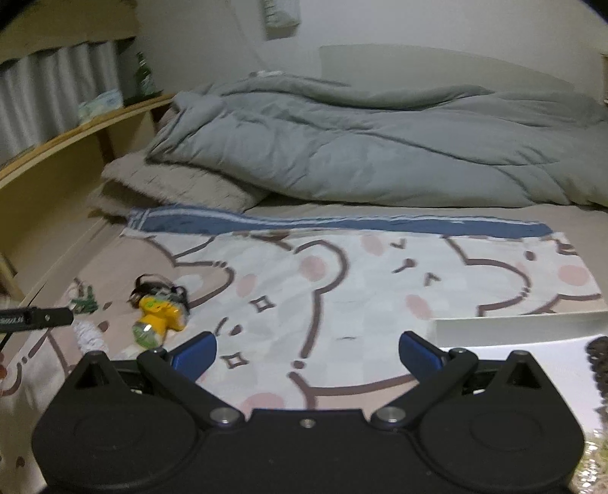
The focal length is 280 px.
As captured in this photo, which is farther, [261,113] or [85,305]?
[261,113]

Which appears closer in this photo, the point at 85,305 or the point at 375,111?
the point at 85,305

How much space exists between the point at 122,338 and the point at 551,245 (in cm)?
75.2

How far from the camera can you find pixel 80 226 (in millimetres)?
640

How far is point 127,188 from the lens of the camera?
0.629 metres

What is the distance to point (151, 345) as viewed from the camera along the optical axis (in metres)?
0.343

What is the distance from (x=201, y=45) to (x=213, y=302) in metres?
1.145

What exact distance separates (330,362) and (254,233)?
0.283m

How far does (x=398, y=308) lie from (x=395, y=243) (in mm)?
120

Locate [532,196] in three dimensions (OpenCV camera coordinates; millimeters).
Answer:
(561, -171, 537)

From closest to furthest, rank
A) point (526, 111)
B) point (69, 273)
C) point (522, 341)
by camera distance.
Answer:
point (522, 341)
point (69, 273)
point (526, 111)

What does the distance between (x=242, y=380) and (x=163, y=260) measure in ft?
1.027

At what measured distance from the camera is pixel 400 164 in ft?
1.913

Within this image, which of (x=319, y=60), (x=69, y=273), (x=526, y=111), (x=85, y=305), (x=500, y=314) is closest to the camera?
(x=500, y=314)

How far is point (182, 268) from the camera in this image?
0.477 metres

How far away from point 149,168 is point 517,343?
79.0 cm

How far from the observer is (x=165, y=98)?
32.94 inches

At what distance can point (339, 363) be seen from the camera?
0.309 meters

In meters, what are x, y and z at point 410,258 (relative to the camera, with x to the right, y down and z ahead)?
(0.153, -0.009, 0.415)

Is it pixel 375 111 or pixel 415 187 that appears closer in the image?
pixel 415 187

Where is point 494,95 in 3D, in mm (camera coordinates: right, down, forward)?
(637, -584, 697)

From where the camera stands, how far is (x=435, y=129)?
1.954ft

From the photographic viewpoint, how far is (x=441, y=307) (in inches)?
13.87
